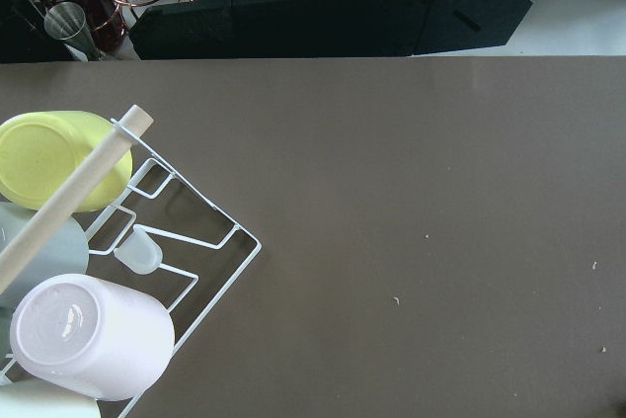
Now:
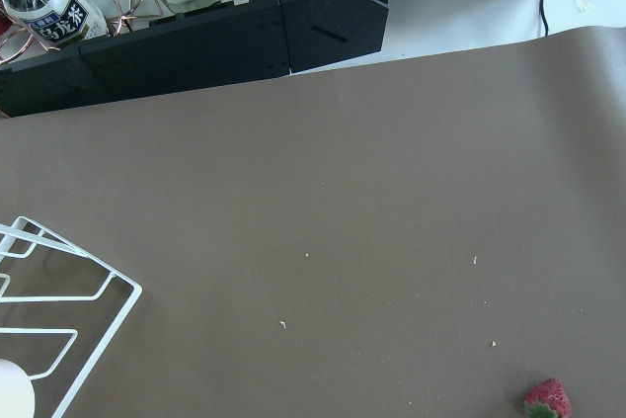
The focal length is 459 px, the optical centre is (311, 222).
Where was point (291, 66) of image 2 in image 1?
[416, 48]
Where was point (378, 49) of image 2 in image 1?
[503, 43]
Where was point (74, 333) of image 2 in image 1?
[195, 278]
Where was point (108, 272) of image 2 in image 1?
[232, 224]
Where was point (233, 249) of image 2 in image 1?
[354, 220]
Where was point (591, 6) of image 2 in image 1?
out of view
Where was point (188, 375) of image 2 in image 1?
[298, 335]
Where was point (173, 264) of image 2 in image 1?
[293, 226]
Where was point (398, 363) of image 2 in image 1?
[507, 354]
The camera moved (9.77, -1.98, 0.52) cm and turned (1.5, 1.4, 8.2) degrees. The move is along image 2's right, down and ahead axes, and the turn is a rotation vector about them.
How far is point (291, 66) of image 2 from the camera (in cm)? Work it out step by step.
Match in image 1: (416, 48)
Lens distortion: small
Without the rotation = (416, 48) rotated by (-1.5, -1.4, -8.2) degrees = (379, 50)
Shift in x = 379 - 291 = 88 px
Pixels from centre = 379 - 311 = 68 px
Depth = (focal length * move right - pixels from centre * move ahead) / shift = (459 * 9.77 - 68 * 0.52) / 88 = (4484.43 - 35.36) / 88 = 4449.07 / 88 = 50.6 cm
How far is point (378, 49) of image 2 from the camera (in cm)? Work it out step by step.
Match in image 1: (503, 43)
Lens distortion: small
Without the rotation = (503, 43) rotated by (-1.5, -1.4, -8.2) degrees = (462, 34)
Shift in x = 462 - 378 = 84 px
Pixels from centre = 462 - 311 = 151 px
Depth = (focal length * move right - pixels from centre * move ahead) / shift = (459 * 9.77 - 151 * 0.52) / 84 = (4484.43 - 78.52) / 84 = 4405.91 / 84 = 52.5 cm
